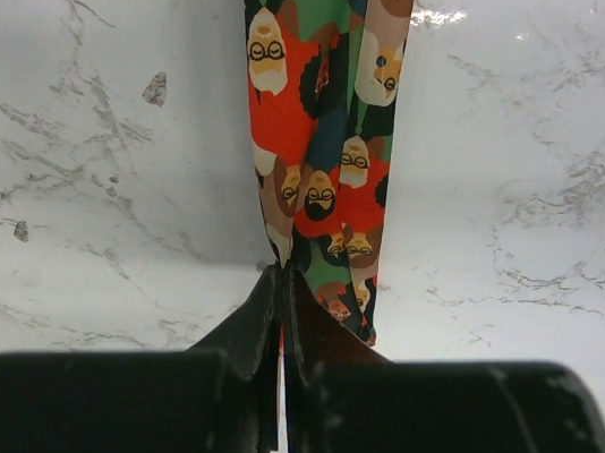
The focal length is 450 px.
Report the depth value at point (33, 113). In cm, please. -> 13.8
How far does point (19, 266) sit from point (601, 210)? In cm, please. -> 21.9
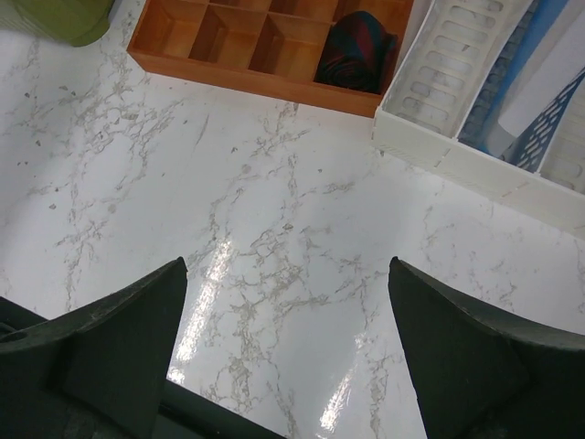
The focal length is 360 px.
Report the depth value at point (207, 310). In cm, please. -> 44.4
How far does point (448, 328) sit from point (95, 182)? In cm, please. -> 52.0
